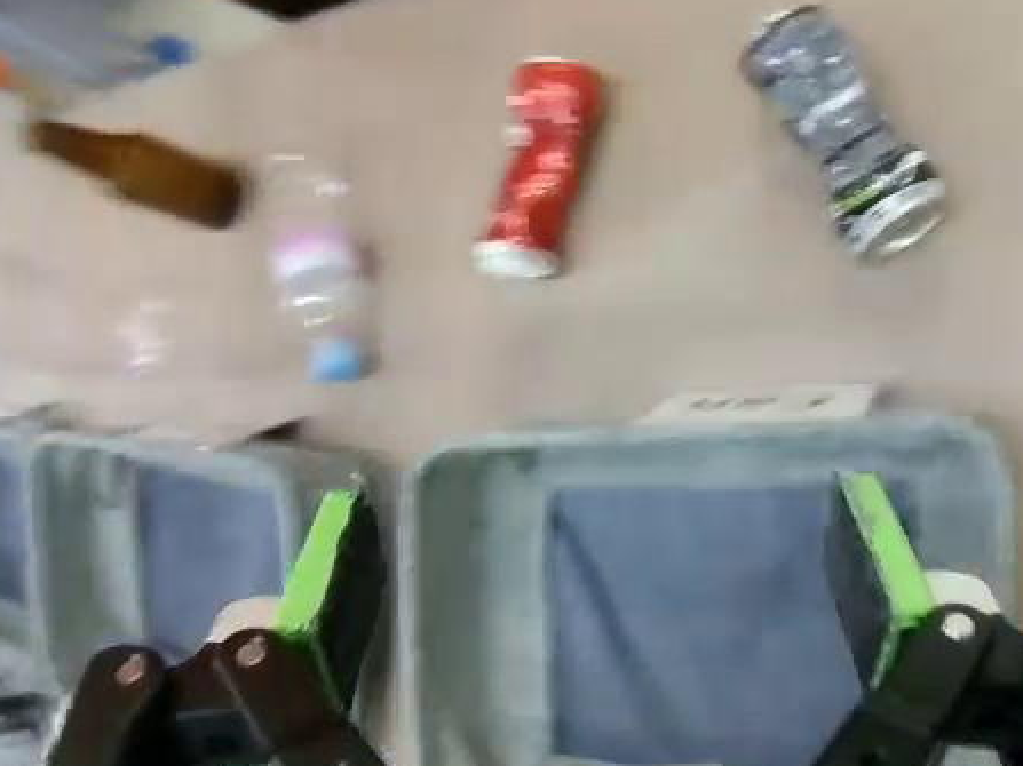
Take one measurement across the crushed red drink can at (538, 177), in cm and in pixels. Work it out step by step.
Physical size: about 13.1 cm
Edge pixels: (516, 278), (565, 60)
Size in pixels = sqrt((565 - 516)^2 + (278 - 60)^2) = 223 px
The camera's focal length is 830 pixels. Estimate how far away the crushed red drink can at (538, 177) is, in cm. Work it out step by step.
Distance from the camera = focal length * physical size / size in pixels = 830 * 13.1 / 223 = 48.8 cm
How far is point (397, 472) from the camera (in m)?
0.523
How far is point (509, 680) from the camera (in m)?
0.448
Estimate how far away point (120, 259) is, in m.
0.713
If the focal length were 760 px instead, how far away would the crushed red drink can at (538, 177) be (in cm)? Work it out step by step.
Distance from the camera = focal length * physical size / size in pixels = 760 * 13.1 / 223 = 44.6 cm
